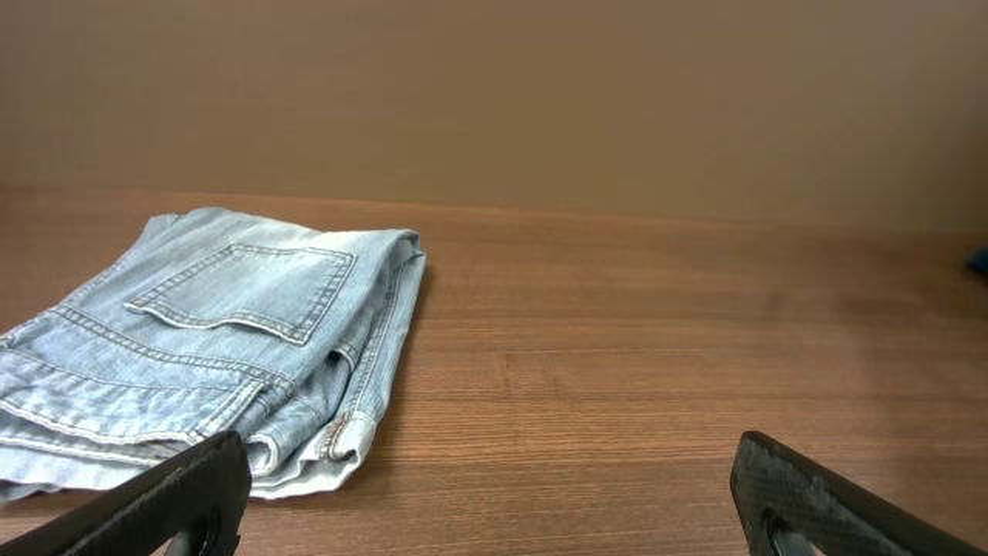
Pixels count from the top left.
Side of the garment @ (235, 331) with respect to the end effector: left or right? Pretty sure it's left.
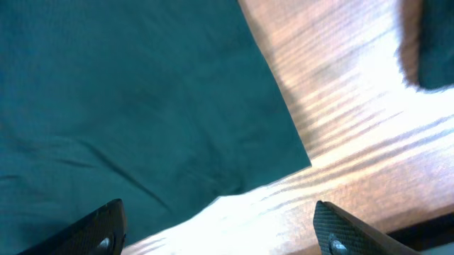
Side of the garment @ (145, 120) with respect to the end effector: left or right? Pretty sure it's left.
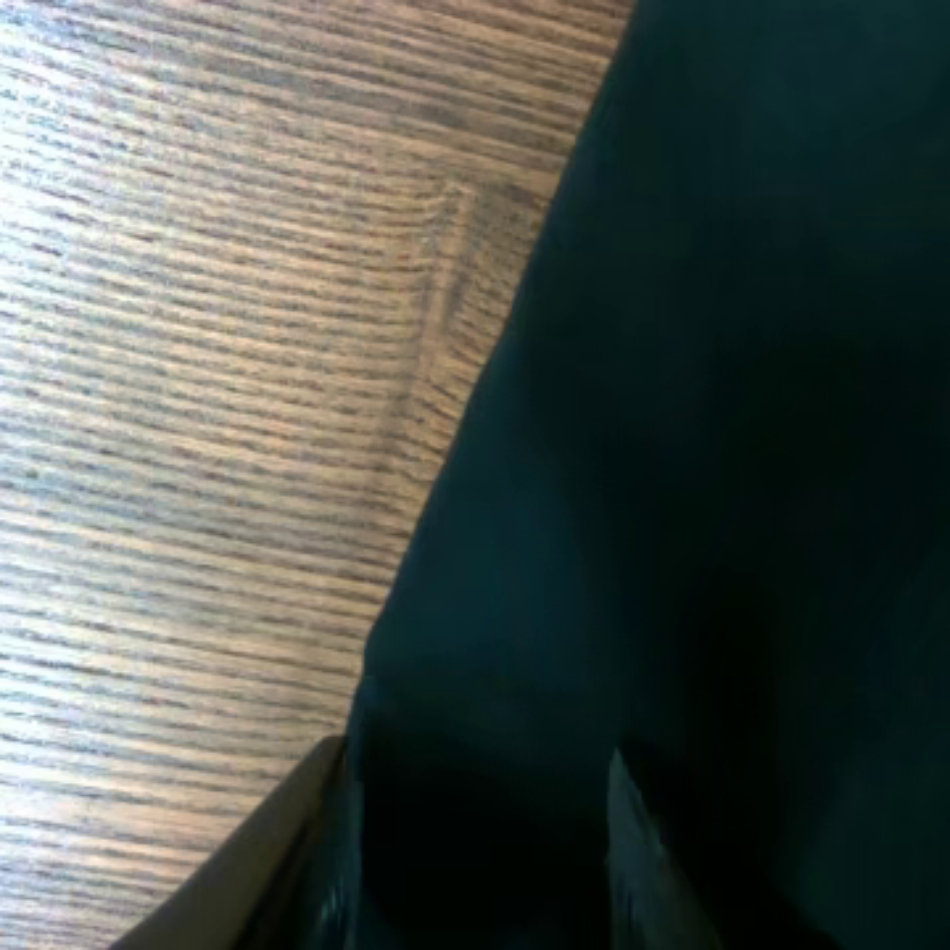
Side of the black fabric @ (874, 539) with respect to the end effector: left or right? Pretty sure it's right.
